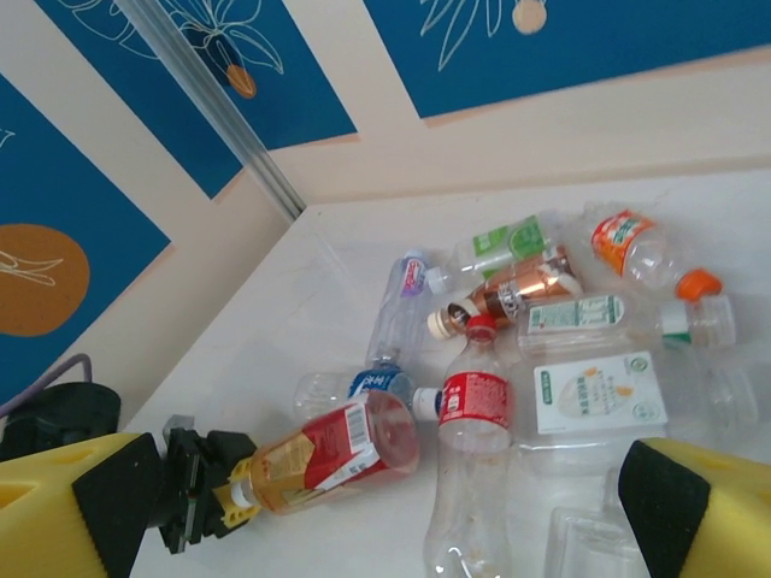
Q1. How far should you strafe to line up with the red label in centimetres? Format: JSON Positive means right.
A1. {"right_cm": 6.8}

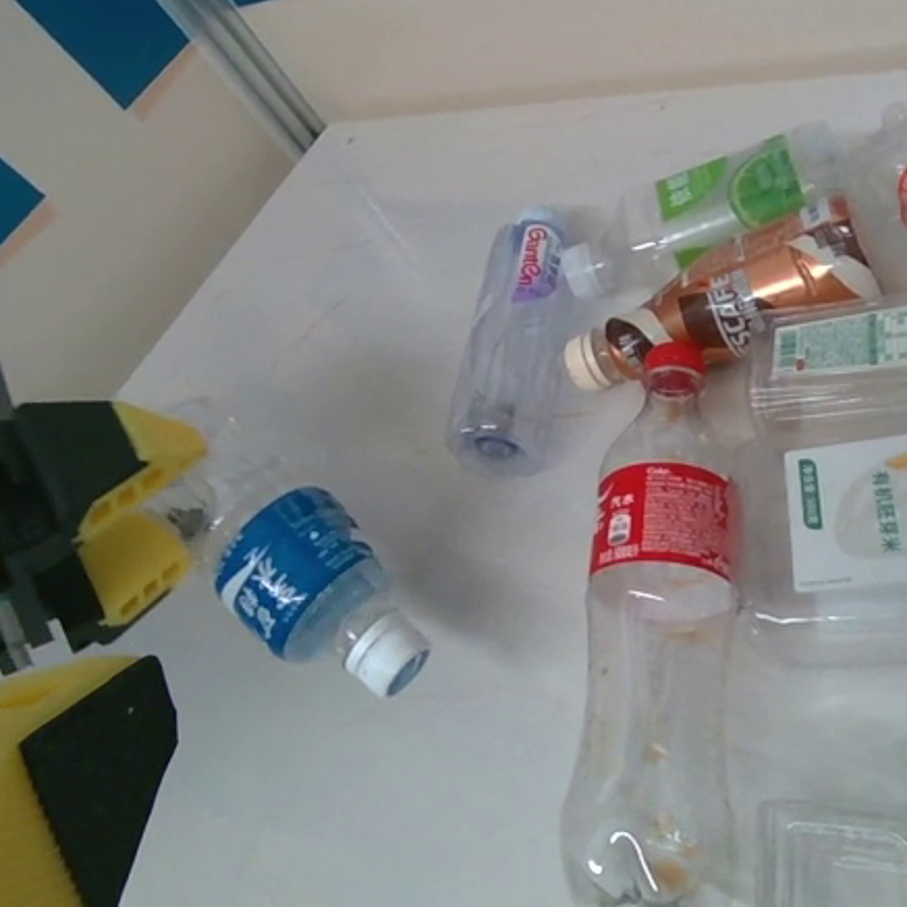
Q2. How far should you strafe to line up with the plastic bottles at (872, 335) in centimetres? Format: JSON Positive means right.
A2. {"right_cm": 12.6}

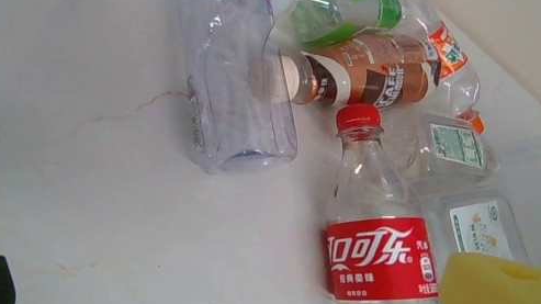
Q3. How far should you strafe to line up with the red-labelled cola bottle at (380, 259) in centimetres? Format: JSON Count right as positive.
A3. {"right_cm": 9.2}

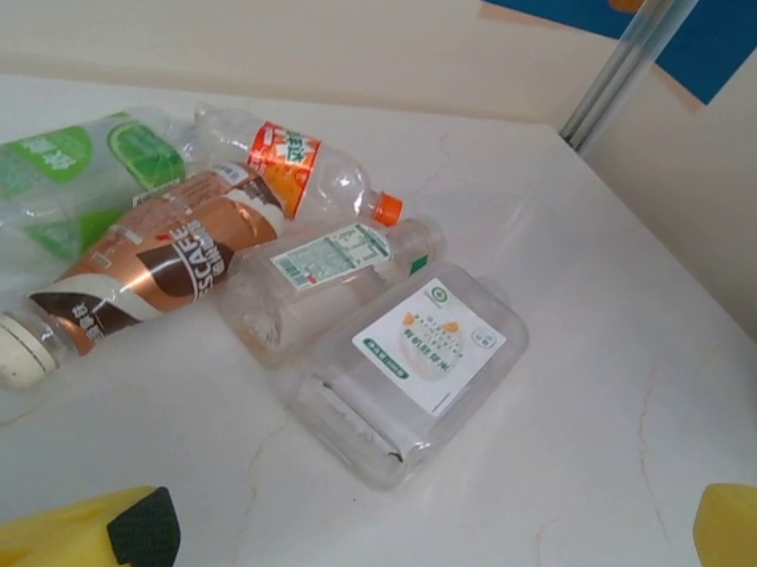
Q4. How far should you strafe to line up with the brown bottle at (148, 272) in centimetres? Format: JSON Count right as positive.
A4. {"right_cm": -14.1}

